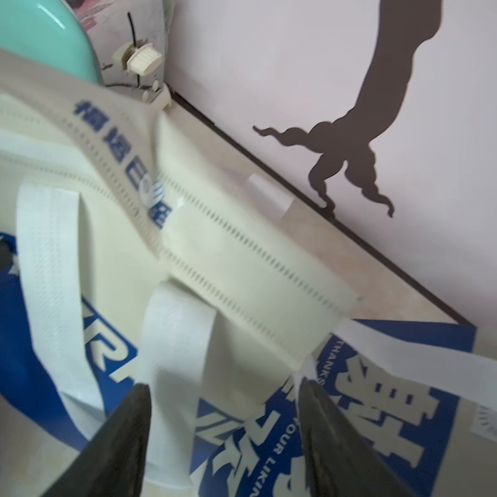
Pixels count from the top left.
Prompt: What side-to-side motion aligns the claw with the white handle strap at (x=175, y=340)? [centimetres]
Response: 1.8 centimetres to the left or so.

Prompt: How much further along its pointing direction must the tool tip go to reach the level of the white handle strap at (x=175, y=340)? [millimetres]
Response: 14 millimetres in the pointing direction.

